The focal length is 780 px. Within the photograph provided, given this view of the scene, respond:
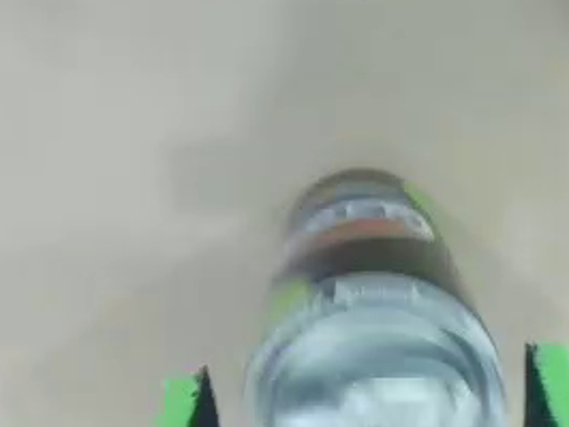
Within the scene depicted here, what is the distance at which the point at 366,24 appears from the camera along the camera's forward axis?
0.862 feet

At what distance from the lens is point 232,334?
0.30 meters

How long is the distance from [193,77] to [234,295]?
0.276 ft

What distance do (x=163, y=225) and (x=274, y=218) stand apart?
42mm

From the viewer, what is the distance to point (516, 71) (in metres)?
0.27

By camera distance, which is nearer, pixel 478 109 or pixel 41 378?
pixel 478 109

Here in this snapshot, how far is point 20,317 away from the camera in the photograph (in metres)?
0.30

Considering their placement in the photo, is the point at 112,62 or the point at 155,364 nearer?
the point at 112,62

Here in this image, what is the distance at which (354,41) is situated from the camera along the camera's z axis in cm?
26.5

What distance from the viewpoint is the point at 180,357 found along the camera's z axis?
1.002 feet

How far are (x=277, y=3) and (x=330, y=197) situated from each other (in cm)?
7.0

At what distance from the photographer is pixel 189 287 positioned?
0.970 feet

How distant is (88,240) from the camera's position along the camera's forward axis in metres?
0.29

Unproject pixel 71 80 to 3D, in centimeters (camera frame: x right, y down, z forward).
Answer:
(-7.8, -4.8, 27.3)

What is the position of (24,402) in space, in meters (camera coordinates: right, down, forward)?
(-0.112, 0.082, 0.316)

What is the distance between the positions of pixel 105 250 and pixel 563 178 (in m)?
0.17

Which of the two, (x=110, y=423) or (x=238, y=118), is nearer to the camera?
(x=238, y=118)
